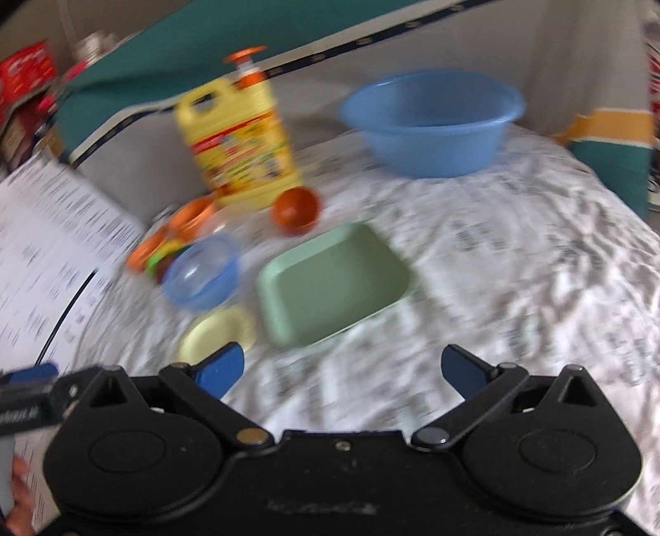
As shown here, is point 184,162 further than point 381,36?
Yes

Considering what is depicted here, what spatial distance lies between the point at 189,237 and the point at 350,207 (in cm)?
28.0

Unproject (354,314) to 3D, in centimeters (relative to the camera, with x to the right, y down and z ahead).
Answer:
(1.2, 3.9, 27.7)

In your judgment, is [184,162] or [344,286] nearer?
[344,286]

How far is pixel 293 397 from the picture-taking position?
0.752 ft

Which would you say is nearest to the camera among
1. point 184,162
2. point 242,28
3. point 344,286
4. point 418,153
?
point 344,286

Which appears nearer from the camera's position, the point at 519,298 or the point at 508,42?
the point at 519,298

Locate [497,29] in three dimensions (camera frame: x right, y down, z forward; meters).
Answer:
(0.278, -0.434, 0.364)

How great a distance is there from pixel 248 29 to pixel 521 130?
1.756ft

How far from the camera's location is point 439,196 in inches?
14.54

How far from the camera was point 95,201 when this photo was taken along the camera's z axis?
60.4cm

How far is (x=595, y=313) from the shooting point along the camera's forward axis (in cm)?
18.9

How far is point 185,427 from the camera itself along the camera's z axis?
53mm

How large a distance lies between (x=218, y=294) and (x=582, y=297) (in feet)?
1.191

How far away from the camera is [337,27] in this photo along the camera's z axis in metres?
0.405

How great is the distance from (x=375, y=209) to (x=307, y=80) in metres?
0.332

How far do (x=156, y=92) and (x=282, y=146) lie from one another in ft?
1.304

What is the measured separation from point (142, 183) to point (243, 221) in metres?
0.394

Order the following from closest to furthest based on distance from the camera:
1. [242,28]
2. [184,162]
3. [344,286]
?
[344,286]
[242,28]
[184,162]

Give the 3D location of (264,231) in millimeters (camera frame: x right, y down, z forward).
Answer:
(-111, -59, 430)

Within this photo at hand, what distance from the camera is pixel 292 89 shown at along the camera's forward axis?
20.36 inches

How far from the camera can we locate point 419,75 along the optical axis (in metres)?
0.461

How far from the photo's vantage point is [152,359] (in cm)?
30.4
